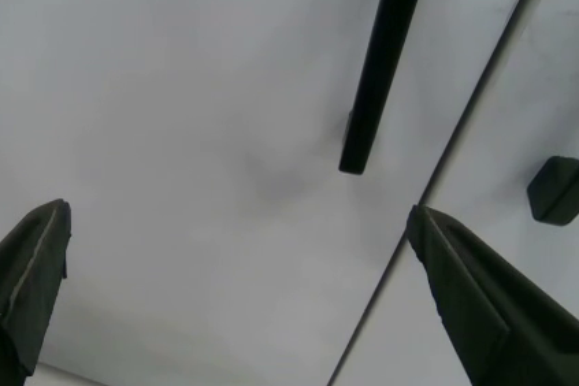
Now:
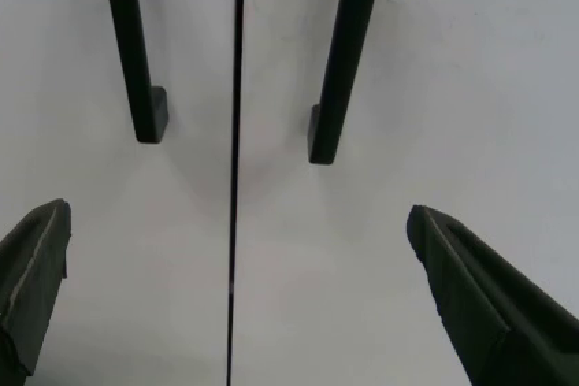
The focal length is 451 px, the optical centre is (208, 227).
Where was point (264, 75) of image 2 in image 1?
[493, 123]
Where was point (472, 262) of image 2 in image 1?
on the gripper
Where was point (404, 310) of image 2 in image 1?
hidden
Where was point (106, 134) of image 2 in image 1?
[293, 156]
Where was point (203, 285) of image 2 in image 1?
[332, 310]
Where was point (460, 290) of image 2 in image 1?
on the gripper
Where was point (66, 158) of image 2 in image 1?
[240, 171]
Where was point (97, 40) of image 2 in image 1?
[324, 67]
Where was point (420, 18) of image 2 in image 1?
out of view
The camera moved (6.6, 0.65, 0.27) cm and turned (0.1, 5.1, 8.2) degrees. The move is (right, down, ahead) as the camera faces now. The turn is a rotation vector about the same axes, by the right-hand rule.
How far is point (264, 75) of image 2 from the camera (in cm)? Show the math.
Same point in image 1: (493, 123)
Lens distortion: small
With the camera's turn undone = (493, 123) rotated by (-0.1, -5.1, -8.2) degrees = (423, 94)
Disparity in x = 423 − 264 = 159 px
Pixels from centre = 423 − 208 = 215 px
Depth = (focal length × move right − pixels from centre × move ahead) ÷ disparity = (451 × 6.6 − 215 × 0.27) ÷ 159 = (2976.6 − 58.05) ÷ 159 = 2918.55 ÷ 159 = 18.4 cm
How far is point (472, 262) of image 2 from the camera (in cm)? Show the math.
Same point in image 1: it moves with the camera, so can't triangulate
Depth ≈ 9.8 cm
